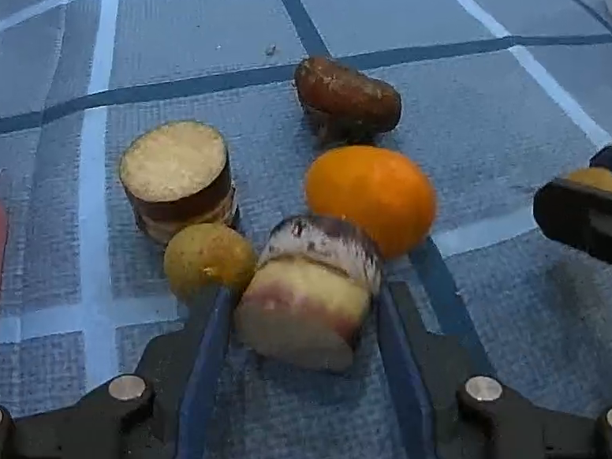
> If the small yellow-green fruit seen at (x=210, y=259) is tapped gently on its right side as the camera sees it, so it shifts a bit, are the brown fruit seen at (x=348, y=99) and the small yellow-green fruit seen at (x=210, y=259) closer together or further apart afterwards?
further apart
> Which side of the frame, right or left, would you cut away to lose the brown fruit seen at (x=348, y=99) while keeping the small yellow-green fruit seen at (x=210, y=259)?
right
